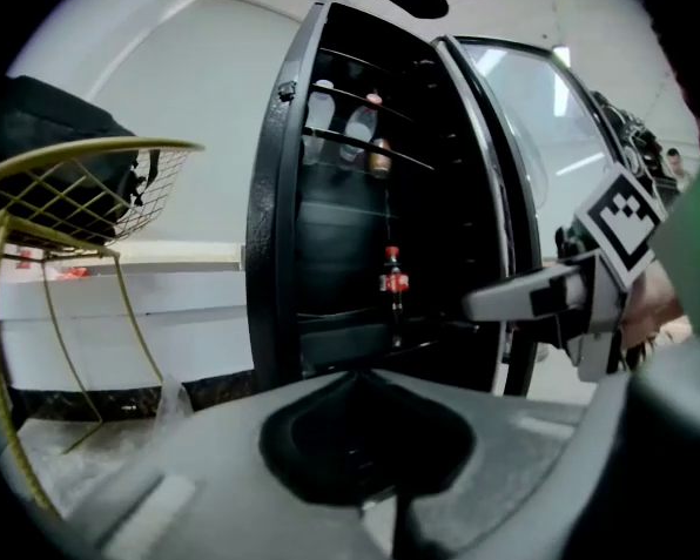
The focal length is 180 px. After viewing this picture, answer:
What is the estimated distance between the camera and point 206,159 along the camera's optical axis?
548 millimetres

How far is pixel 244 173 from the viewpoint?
66.3 cm

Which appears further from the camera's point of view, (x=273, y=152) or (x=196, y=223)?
(x=196, y=223)

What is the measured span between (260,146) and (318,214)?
33.9 centimetres

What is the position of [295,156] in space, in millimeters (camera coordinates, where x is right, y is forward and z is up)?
(-44, 124, 100)

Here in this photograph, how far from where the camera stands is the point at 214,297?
0.42 m

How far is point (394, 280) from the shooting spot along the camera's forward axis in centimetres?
33.7

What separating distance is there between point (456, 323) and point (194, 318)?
649 millimetres

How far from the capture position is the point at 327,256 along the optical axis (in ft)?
1.49

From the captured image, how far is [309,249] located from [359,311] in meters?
0.22

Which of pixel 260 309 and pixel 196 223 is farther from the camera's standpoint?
pixel 196 223

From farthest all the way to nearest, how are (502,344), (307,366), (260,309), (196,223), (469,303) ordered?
(196,223) > (502,344) > (307,366) > (469,303) > (260,309)

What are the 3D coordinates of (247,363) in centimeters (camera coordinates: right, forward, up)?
(-31.4, 46.6, -25.4)

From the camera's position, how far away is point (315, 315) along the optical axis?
437 mm

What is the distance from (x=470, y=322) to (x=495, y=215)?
0.656 feet

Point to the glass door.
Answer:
(533,139)

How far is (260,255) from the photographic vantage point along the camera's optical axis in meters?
0.11

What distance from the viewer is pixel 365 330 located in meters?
0.34

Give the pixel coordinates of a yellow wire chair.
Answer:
(75, 197)
